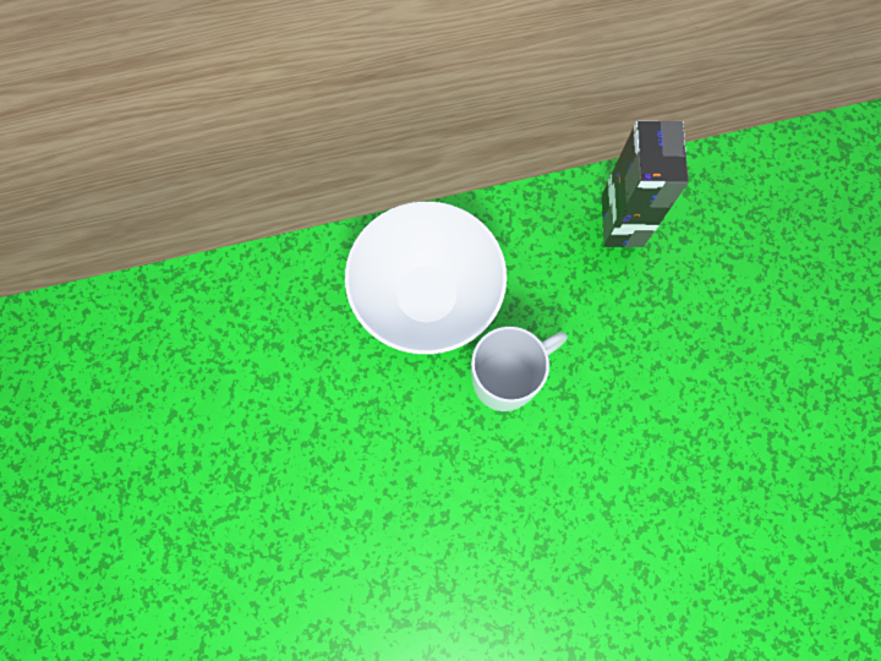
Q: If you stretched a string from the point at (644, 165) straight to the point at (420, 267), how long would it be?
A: 12.6 in
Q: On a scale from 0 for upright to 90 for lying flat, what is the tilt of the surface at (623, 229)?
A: 0°
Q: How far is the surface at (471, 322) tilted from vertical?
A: 38°
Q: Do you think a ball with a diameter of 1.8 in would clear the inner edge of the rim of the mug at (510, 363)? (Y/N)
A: Y
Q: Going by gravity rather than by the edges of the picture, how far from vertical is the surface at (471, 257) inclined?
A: 41°
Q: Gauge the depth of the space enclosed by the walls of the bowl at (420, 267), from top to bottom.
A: 2.8 in
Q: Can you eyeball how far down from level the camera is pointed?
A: 74°
